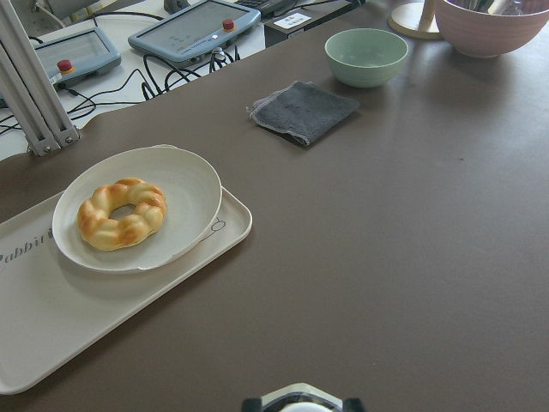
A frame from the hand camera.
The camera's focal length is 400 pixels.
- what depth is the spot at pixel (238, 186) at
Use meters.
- 0.524 meters.
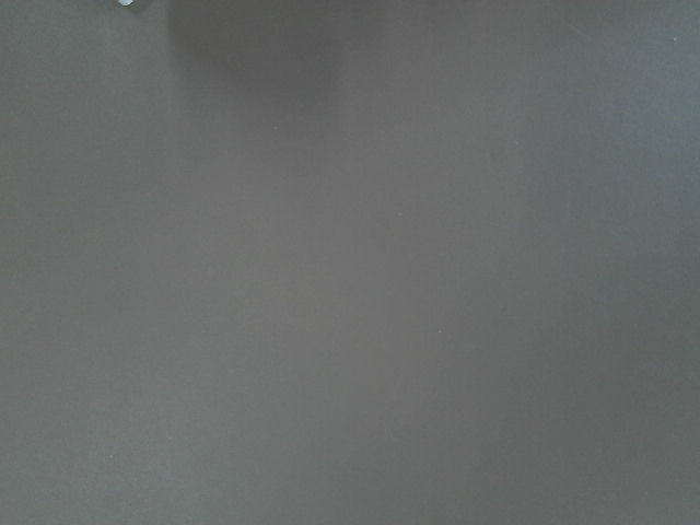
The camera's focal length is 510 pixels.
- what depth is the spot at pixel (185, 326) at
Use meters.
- 0.348 meters.
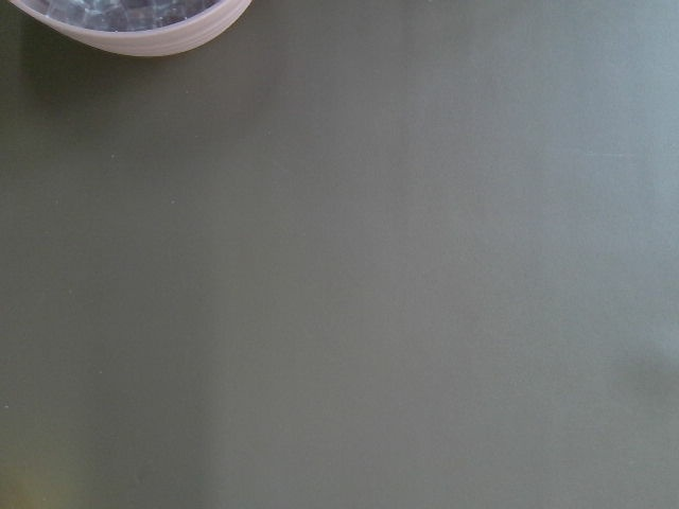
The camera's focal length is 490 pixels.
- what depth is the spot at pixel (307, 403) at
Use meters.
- 0.378 meters.
